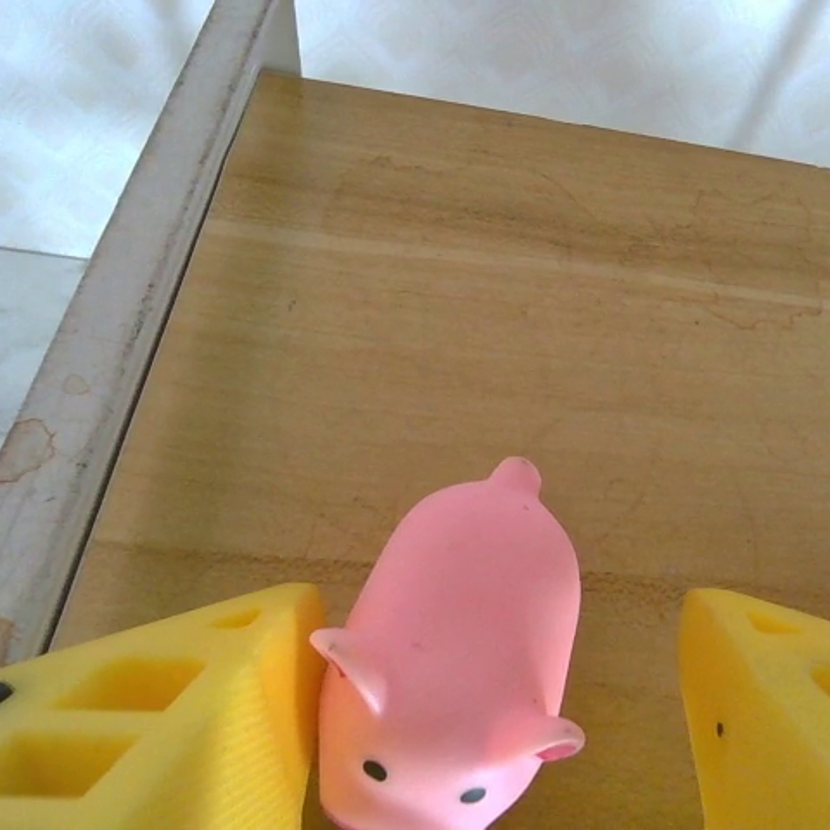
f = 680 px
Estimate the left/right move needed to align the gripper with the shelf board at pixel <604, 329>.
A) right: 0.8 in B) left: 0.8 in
A)
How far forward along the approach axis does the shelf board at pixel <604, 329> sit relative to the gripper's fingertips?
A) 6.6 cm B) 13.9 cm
A)
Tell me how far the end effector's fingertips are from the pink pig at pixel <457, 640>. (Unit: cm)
1.8 cm
